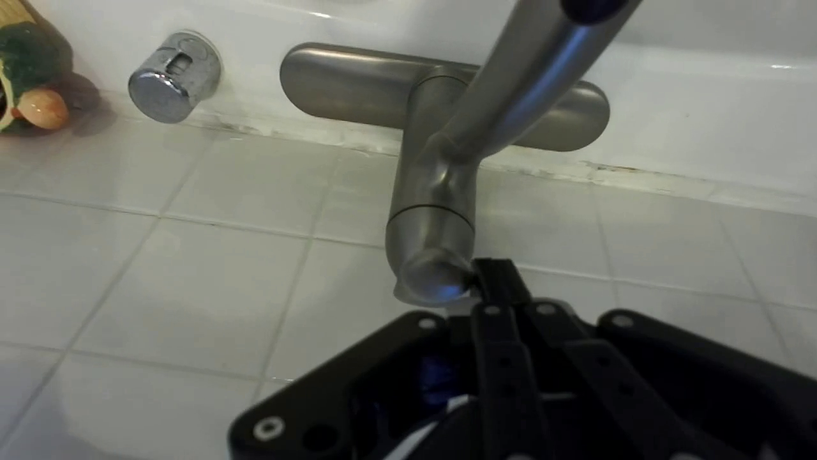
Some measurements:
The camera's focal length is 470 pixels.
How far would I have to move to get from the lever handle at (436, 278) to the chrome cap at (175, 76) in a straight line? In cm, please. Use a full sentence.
The actual distance between the lever handle at (436, 278) and the chrome cap at (175, 76) is close to 24.0 centimeters.
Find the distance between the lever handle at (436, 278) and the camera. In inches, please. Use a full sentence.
In this image, the depth of the lever handle at (436, 278) is roughly 9.3 inches.
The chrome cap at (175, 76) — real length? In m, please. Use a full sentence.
The actual length of the chrome cap at (175, 76) is close to 0.075 meters.
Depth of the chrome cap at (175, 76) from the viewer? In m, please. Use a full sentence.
The distance between the lens and the chrome cap at (175, 76) is 0.328 meters.
